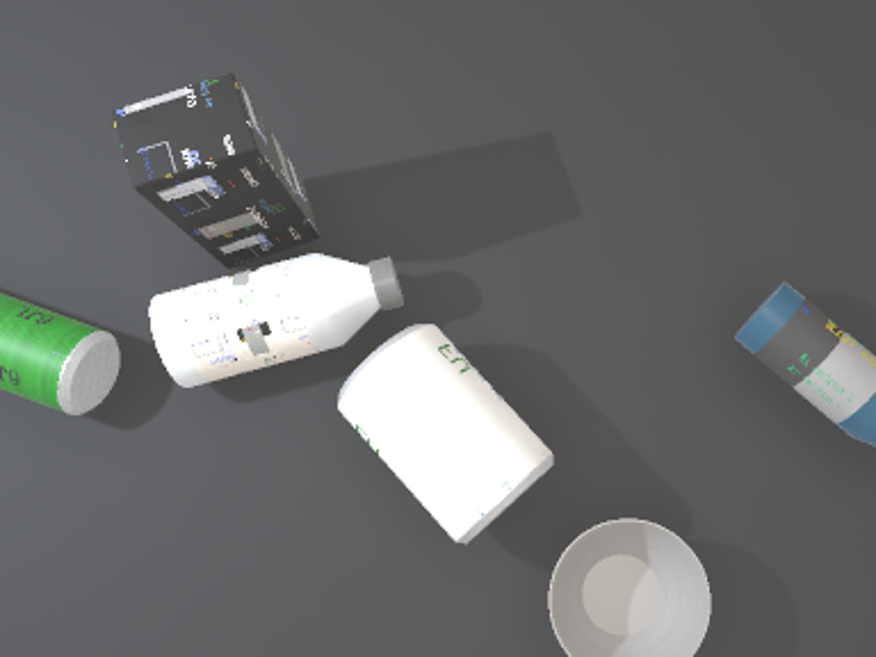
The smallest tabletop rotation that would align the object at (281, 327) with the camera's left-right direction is 15°.
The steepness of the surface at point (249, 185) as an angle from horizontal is 90°.
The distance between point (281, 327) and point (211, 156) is 104 millimetres.
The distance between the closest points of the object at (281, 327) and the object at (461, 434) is 21 millimetres.
